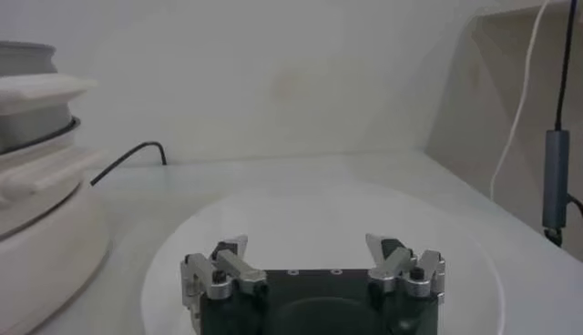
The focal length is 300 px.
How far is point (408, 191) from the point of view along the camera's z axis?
0.456 m

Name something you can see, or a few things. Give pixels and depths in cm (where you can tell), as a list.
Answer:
- black cable (125, 156)
- white plate (301, 214): 38.8 cm
- steamer (36, 228): 24.3 cm

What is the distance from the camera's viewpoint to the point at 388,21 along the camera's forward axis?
53.4cm

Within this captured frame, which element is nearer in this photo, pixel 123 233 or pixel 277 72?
pixel 123 233

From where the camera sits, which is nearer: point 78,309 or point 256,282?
point 256,282

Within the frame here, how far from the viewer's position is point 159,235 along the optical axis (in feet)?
1.235

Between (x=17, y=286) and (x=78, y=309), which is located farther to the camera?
(x=78, y=309)

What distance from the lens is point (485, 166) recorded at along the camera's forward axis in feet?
2.125

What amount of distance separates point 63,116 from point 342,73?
0.440 meters

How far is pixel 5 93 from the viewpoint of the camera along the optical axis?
0.189 meters

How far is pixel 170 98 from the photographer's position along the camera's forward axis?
56.3 cm

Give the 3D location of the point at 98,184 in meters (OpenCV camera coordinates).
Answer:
(-0.352, 0.020, 0.537)

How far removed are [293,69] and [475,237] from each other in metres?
0.399

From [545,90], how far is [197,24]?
25.05 inches

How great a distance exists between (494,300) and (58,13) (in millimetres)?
734

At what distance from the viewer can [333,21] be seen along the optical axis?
529mm

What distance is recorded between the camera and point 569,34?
375 mm

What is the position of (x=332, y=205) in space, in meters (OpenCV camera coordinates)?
(0.051, 0.042, 0.400)
